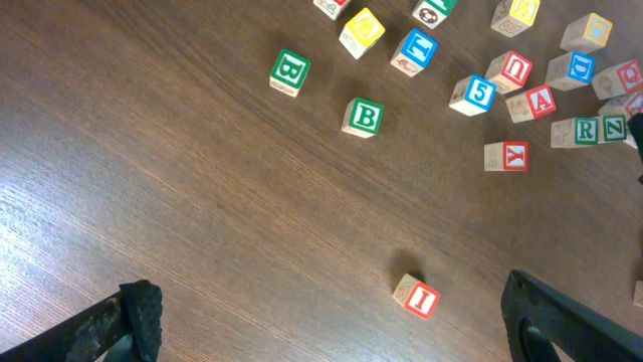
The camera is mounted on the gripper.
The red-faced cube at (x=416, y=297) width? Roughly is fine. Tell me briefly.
Best guess: 0.04 metres.

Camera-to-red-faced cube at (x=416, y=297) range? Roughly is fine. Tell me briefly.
Roughly 0.33 metres from the viewpoint.

